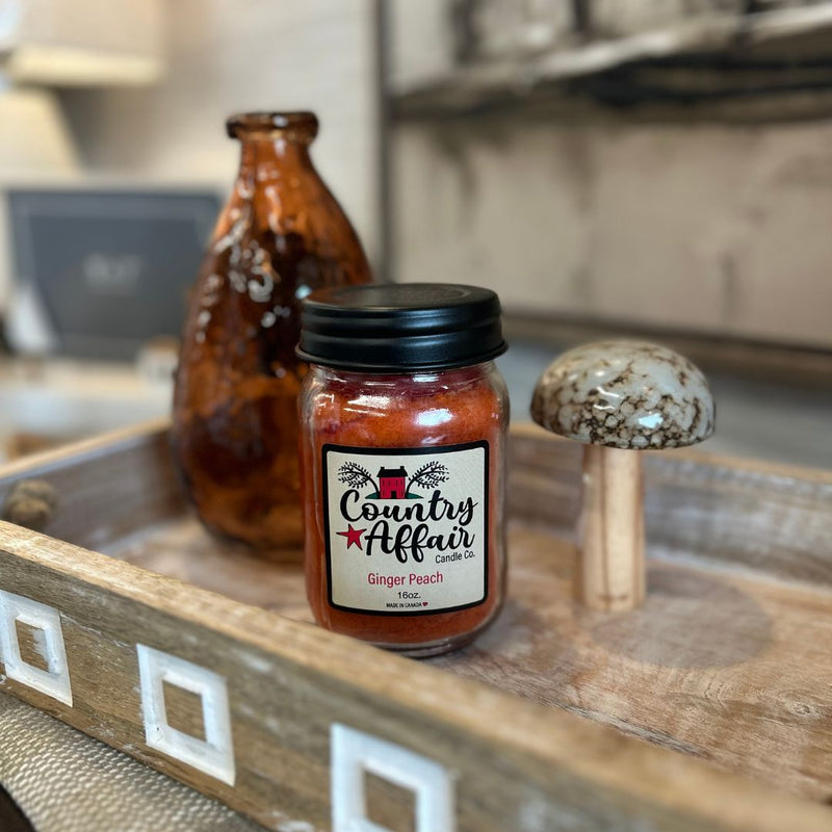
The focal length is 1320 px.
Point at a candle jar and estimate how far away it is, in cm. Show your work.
Pixel: (405, 462)
Edge pixels: (398, 287), (411, 655)
Apparent size = sqrt((411 - 398)^2 + (655 - 287)^2) = 368 px
Real size: about 13.4 cm
Depth = focal length * real size / apparent size = 1320 * 13.4 / 368 = 48.1 cm
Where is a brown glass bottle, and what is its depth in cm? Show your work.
Pixel: (257, 334)
Edge pixels: (229, 537), (288, 112)
Apparent size = sqrt((288 - 229)^2 + (537 - 112)^2) = 429 px
Real size: about 18.7 cm
Depth = focal length * real size / apparent size = 1320 * 18.7 / 429 = 57.5 cm
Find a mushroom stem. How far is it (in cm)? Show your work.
Pixel: (612, 530)
Edge pixels: (612, 449), (612, 609)
Apparent size = 609 - 449 = 160 px
Real size: about 6.6 cm
Depth = focal length * real size / apparent size = 1320 * 6.6 / 160 = 54.5 cm
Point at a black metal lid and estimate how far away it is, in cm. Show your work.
Pixel: (401, 327)
Edge pixels: (302, 329), (499, 325)
Apparent size = sqrt((499 - 302)^2 + (329 - 325)^2) = 197 px
Real size: about 7.0 cm
Depth = focal length * real size / apparent size = 1320 * 7.0 / 197 = 46.9 cm
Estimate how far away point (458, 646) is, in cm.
50.9
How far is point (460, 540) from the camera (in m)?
0.485
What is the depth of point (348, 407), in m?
0.478
